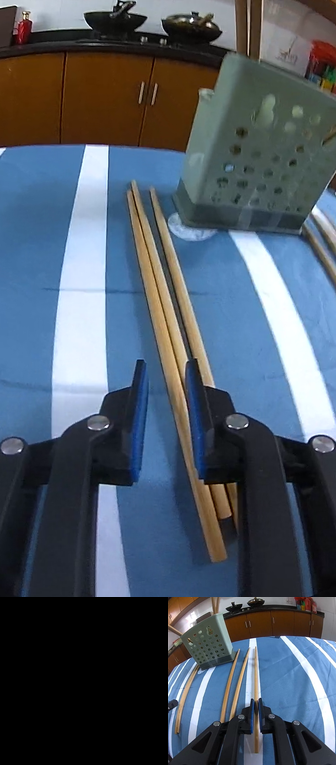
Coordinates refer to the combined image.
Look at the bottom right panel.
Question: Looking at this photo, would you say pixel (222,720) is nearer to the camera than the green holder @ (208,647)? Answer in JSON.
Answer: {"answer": true}

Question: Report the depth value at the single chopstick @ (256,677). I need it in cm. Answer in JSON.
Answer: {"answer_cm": 16.3}

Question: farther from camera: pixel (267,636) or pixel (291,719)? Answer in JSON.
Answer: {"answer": "pixel (267,636)"}

